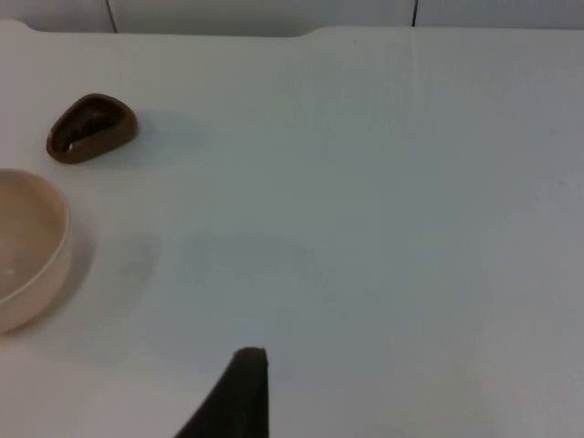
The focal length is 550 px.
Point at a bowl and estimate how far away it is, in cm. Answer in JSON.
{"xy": [27, 247], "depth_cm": 49.6}
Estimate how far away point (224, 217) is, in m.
0.515
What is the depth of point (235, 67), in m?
0.672
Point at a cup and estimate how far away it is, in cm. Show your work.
Position in the image: (91, 128)
Opposite edges: (46, 148), (129, 107)
Apparent size = sqrt((129 - 46)^2 + (148 - 107)^2) = 93 px
Actual size: about 9.1 cm
Distance from the camera = focal length * actual size / apparent size = 550 * 9.1 / 93 = 53.8 cm
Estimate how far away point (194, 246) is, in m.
0.494
